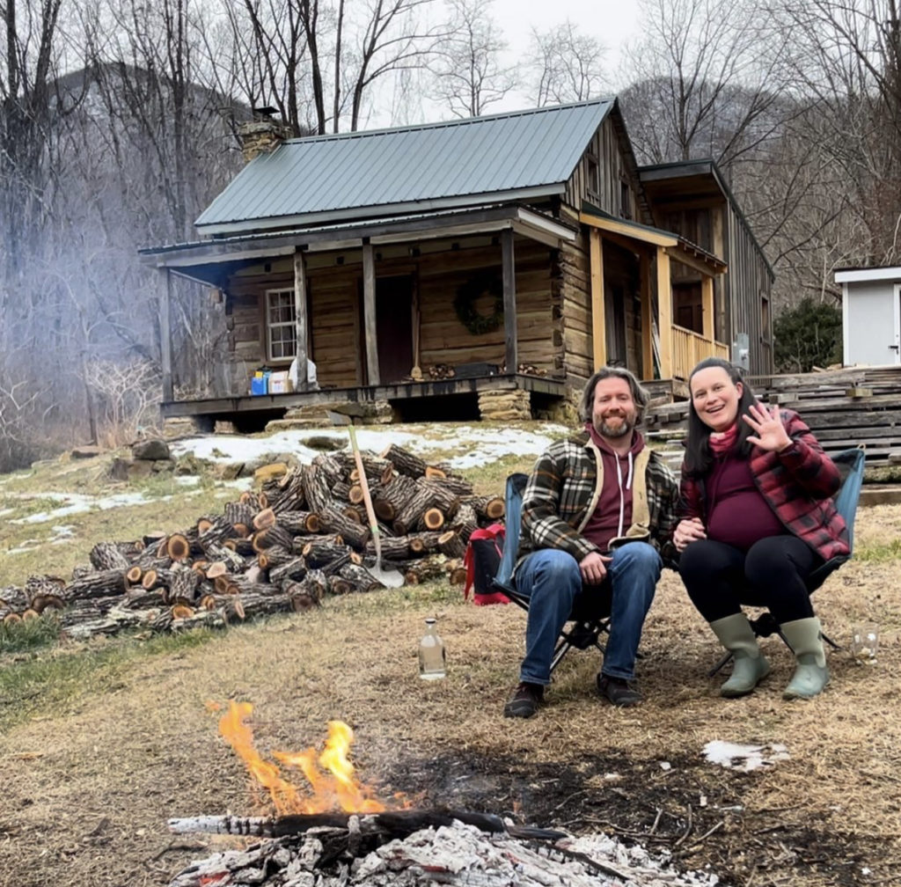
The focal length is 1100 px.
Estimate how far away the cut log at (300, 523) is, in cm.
793.8
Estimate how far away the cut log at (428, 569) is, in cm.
762.1
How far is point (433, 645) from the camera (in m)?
4.832
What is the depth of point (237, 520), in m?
8.141
